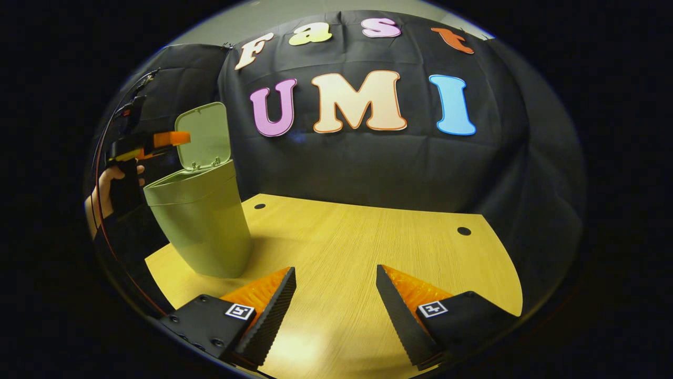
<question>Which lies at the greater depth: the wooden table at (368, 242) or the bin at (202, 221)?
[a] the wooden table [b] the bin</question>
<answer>[a] the wooden table</answer>
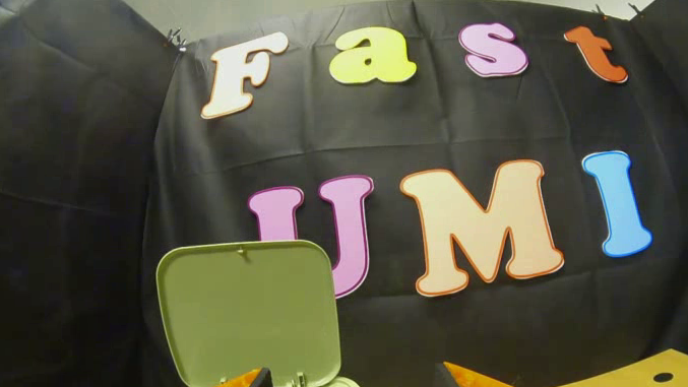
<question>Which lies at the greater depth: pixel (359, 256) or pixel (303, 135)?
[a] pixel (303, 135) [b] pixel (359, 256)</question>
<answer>[a] pixel (303, 135)</answer>
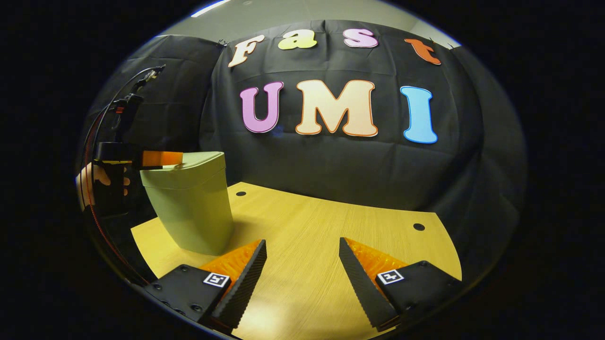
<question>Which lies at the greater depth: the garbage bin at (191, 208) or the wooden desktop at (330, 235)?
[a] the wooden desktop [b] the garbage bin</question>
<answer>[a] the wooden desktop</answer>
